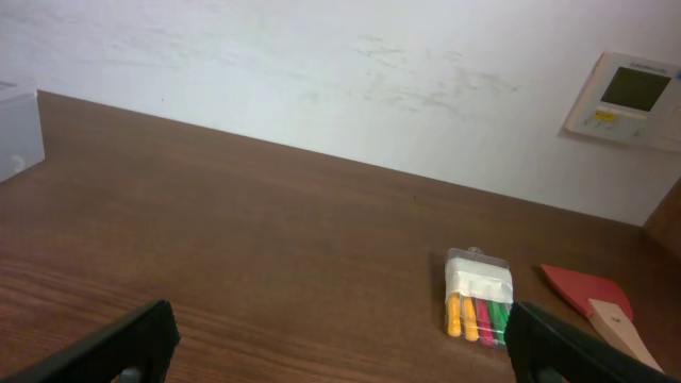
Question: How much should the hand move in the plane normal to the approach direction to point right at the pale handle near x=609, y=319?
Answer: Shift it 11.4 in right and 8.1 in down.

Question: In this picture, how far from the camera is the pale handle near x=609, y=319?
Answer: I'd say 14.3 in.

